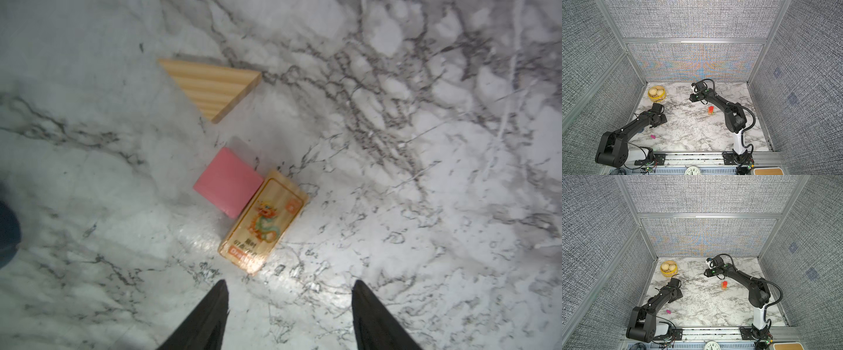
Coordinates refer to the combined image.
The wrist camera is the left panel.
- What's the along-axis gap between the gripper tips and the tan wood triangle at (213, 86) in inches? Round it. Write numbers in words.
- two inches
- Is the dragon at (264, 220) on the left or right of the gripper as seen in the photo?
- left
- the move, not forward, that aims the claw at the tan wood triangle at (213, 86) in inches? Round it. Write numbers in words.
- left two inches, up three inches
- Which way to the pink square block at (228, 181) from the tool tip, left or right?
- left
